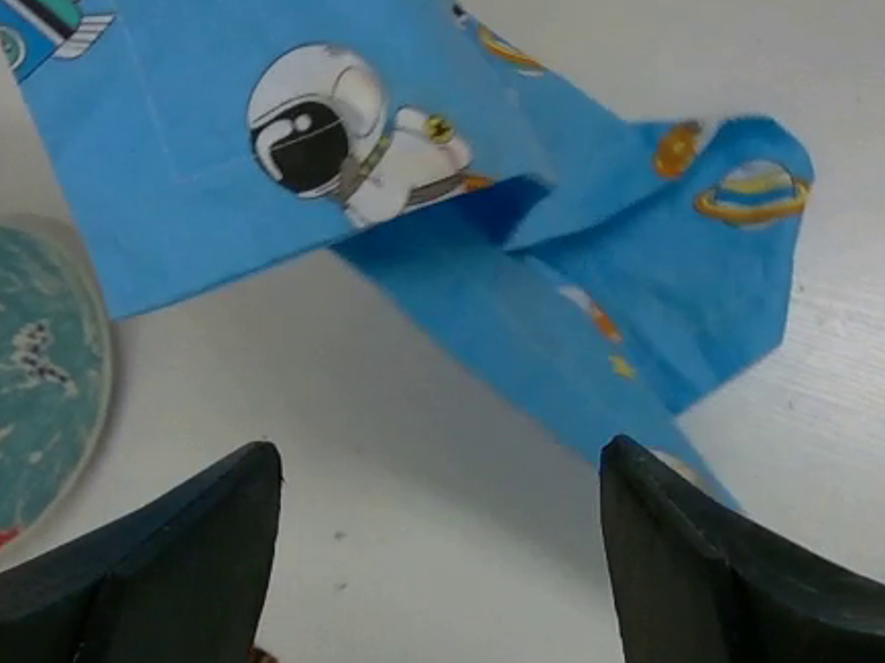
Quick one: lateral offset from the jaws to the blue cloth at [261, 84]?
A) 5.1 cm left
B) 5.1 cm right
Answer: A
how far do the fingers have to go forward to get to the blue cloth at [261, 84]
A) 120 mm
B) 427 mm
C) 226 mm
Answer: A
